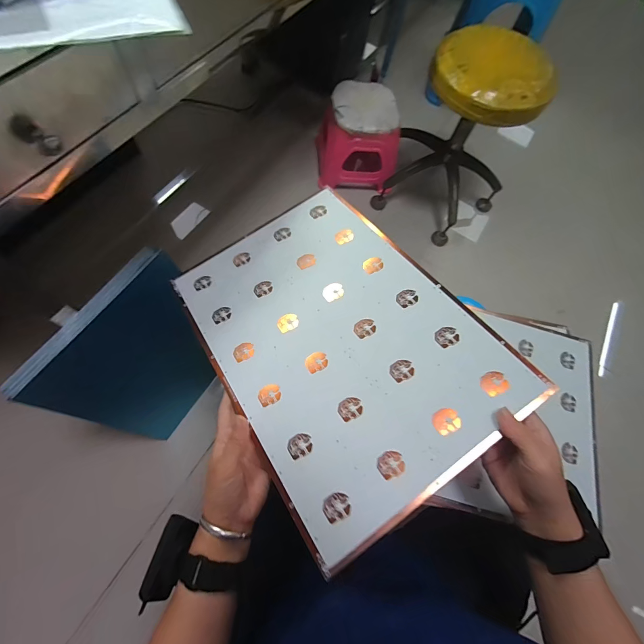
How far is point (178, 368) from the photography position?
0.74 metres

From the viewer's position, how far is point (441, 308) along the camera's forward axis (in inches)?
15.30

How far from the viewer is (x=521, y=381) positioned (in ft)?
1.10

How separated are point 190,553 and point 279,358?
0.707ft

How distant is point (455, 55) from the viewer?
2.509 feet

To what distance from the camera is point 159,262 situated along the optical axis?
56.5 centimetres

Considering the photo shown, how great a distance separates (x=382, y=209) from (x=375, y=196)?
0.169ft

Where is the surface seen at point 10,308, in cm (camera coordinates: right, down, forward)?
(-82.4, -3.5, 84.0)

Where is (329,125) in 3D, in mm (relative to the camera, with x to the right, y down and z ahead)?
(25, -631, 1019)

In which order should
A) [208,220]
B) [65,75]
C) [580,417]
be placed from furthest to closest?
1. [208,220]
2. [580,417]
3. [65,75]

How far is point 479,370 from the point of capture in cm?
34.7

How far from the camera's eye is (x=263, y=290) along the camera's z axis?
1.462ft

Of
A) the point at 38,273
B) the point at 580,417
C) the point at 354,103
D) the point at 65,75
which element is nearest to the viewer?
the point at 65,75

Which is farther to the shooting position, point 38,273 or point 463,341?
point 38,273

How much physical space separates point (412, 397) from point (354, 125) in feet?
3.00

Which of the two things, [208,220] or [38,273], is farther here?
[208,220]

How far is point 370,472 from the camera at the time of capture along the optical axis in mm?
323

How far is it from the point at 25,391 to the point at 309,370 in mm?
424

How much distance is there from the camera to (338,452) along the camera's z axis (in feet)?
1.10

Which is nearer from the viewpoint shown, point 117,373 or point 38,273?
point 117,373

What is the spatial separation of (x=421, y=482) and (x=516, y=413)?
0.388 feet

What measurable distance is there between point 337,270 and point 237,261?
0.15 m

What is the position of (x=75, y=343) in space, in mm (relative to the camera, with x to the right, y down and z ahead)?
(-383, 34, 494)
